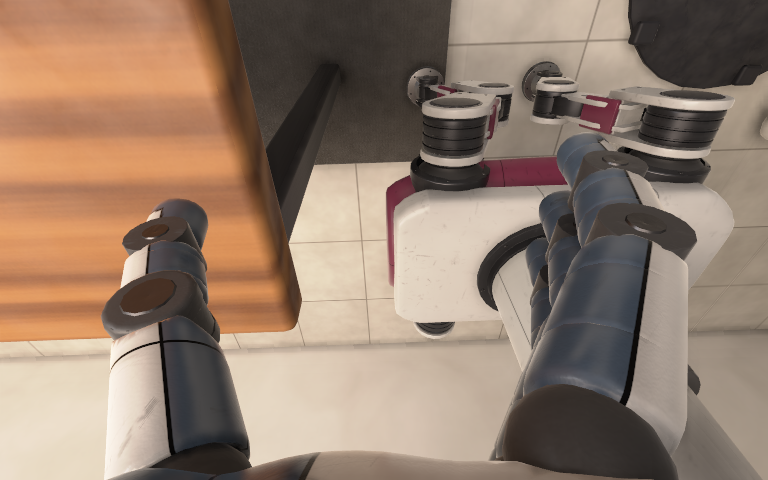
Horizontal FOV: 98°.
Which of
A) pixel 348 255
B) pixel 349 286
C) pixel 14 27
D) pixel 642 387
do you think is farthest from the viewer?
pixel 349 286

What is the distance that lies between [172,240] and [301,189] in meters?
0.285

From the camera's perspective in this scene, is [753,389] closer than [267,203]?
No

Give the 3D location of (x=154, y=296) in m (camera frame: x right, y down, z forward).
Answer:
(-0.058, 0.014, 0.085)

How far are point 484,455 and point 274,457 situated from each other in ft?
2.431

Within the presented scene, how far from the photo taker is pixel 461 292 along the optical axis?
56.3cm

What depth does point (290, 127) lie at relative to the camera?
461 mm

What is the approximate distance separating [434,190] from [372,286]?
887mm

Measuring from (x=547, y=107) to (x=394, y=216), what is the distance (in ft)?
1.305

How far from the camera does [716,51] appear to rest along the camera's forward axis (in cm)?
83.4

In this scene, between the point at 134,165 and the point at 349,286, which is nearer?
the point at 134,165

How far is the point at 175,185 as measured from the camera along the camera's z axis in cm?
18.6

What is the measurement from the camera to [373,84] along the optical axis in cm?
86.7

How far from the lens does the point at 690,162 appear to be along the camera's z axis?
1.602ft

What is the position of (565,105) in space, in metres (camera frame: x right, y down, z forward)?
(0.334, -0.248, 0.617)

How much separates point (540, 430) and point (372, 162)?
0.992 m

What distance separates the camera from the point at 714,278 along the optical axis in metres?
1.357

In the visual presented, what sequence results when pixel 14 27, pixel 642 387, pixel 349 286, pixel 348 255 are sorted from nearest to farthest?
pixel 642 387 → pixel 14 27 → pixel 348 255 → pixel 349 286

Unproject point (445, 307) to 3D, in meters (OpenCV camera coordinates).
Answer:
(0.107, 0.118, 0.585)

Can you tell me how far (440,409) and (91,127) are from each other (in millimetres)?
1397

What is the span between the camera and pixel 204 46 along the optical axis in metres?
0.147

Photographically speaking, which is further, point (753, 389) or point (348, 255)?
point (753, 389)

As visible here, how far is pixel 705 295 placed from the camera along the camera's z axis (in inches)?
55.80
